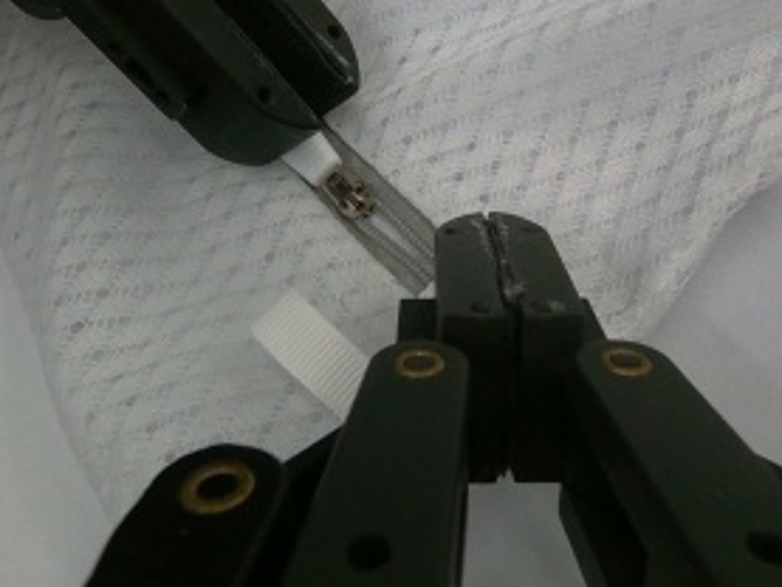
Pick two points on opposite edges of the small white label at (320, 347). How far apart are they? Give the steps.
Physical size ≈ 1.0 cm
Opposite edges: (293, 377), (337, 330)
Apparent size = √((337 - 293)² + (377 - 330)²) = 64 px
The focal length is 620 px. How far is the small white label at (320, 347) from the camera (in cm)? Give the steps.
Depth = focal length × physical size / apparent size = 620 × 1.0 / 64 = 9.7 cm
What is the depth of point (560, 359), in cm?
7.3
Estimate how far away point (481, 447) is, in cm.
7.6
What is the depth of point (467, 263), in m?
0.084
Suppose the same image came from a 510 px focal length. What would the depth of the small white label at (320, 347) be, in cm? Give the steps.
Depth = focal length × physical size / apparent size = 510 × 1.0 / 64 = 8.0 cm
